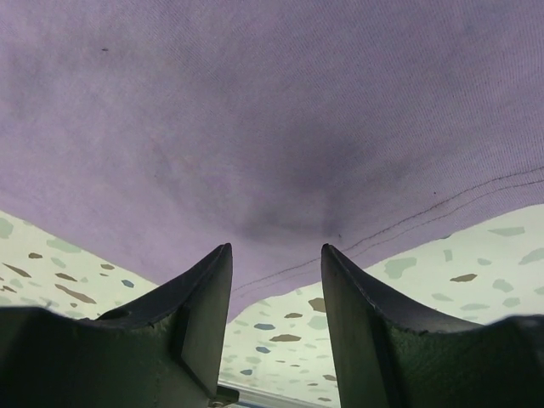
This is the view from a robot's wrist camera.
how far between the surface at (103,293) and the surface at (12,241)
6.6 cm.

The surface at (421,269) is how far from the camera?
17.6 cm.

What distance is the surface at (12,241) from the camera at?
19.1 cm.

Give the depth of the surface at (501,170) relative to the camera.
12.1 cm.

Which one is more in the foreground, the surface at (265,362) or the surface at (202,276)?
The surface at (202,276).

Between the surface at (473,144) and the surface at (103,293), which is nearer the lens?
The surface at (473,144).

